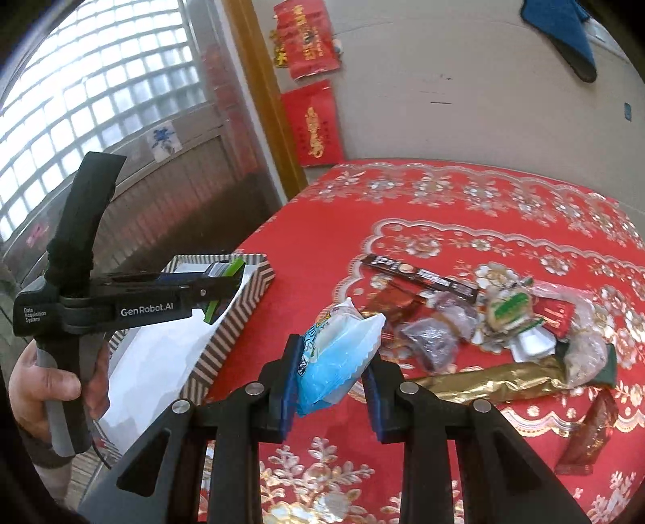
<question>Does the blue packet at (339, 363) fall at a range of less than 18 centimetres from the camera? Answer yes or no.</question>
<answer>yes</answer>
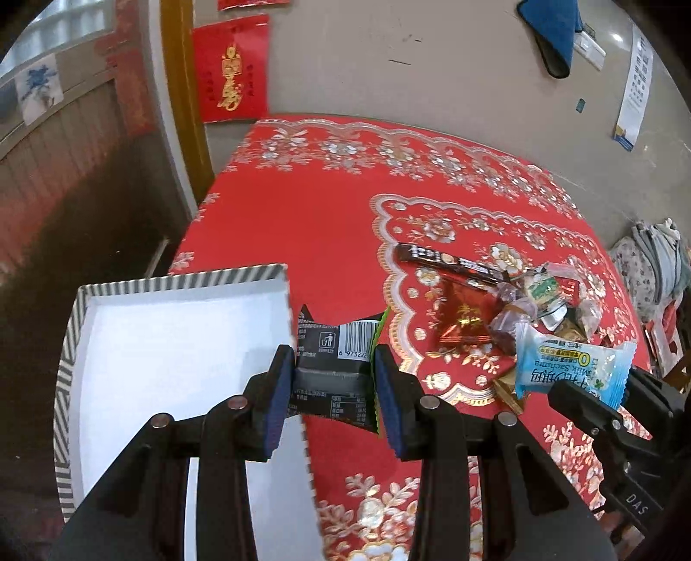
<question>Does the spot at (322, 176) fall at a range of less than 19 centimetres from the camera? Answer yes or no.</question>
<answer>no</answer>
